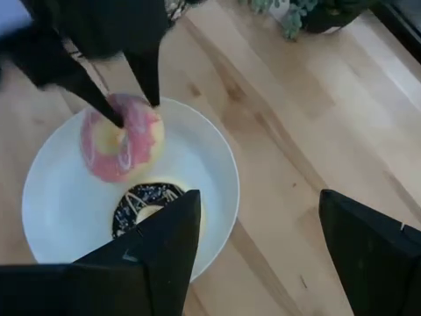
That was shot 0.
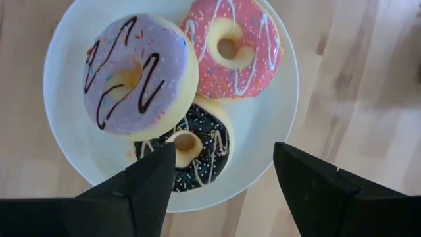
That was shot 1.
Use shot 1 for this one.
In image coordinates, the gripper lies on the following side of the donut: right.
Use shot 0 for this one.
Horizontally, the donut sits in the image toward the left.
